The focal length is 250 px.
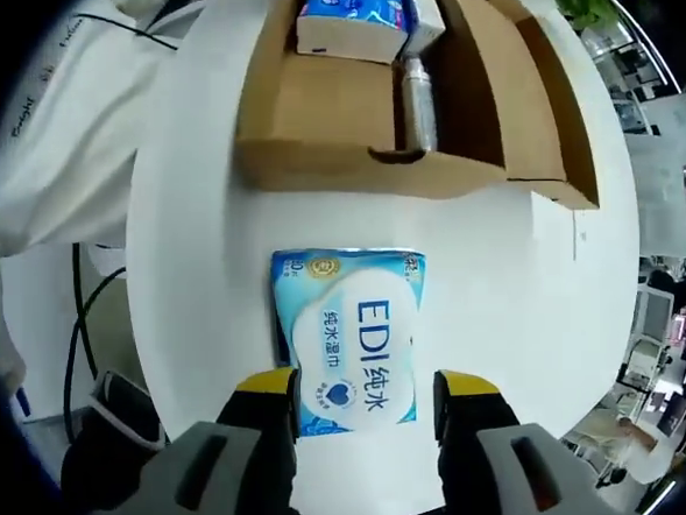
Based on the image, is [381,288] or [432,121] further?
[432,121]

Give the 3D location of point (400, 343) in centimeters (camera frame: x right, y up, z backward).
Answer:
(3.4, -5.1, -13.7)

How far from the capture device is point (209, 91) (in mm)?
174

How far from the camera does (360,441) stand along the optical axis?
8.24 inches

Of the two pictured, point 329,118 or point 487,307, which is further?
point 487,307

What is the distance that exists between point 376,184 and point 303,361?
0.129 metres

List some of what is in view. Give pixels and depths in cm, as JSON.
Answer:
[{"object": "table", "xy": [525, 281], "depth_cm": 23.7}]

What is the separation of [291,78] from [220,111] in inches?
2.85

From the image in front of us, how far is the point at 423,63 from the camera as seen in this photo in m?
0.175

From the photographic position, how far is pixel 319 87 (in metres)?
0.187

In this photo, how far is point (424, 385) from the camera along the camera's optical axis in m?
0.219

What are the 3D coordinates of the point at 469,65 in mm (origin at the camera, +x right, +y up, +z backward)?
(97, 154, -130)

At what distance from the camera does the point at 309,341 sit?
0.133m

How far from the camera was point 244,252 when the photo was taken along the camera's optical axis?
18.9cm

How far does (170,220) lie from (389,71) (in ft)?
0.834

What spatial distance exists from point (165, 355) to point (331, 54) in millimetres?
335

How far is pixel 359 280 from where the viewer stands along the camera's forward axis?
13.4 centimetres

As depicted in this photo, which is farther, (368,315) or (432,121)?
(432,121)
